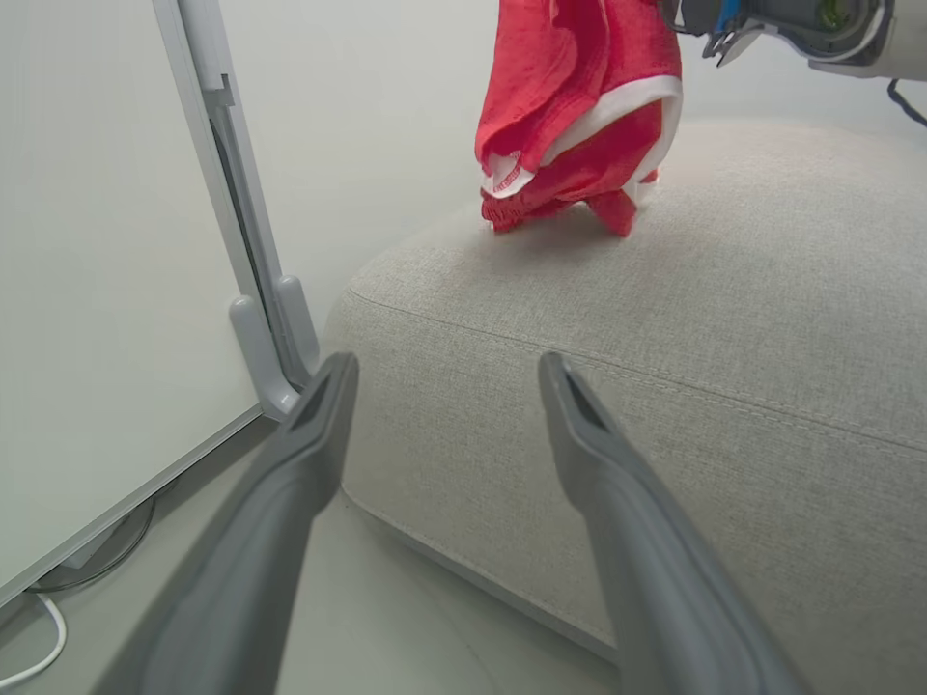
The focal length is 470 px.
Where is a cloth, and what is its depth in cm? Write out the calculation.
Location: (580, 114)
Opposite edges: (482, 112), (678, 119)
Apparent size = sqrt((678 - 482)**2 + (119 - 112)**2) = 196 px
Actual size ~ 13.0 cm
Depth = focal length * actual size / apparent size = 470 * 13.0 / 196 = 31.2 cm
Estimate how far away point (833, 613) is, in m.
0.230
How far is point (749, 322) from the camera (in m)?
0.272
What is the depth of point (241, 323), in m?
0.629
